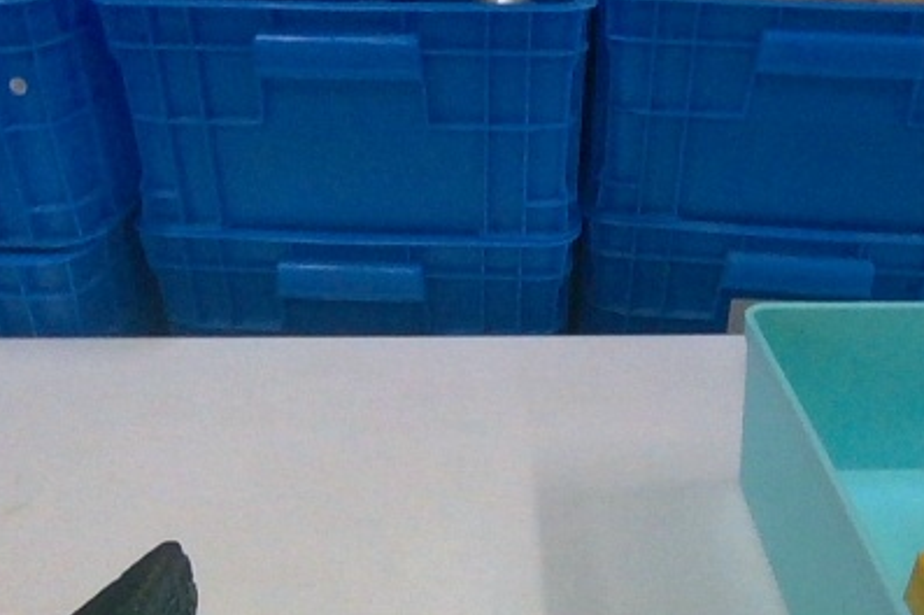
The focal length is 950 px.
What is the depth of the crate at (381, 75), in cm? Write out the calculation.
Actual span ≈ 29.4 cm
Edges: (125, 71), (583, 79)
Span in the image = √((583 - 125)² + (79 - 71)²) = 458 px
Distance = focal length × actual span / span in the image = 950 × 29.4 / 458 = 61.0 cm
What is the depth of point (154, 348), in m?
0.619
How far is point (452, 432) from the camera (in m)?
0.542
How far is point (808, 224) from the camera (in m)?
0.680
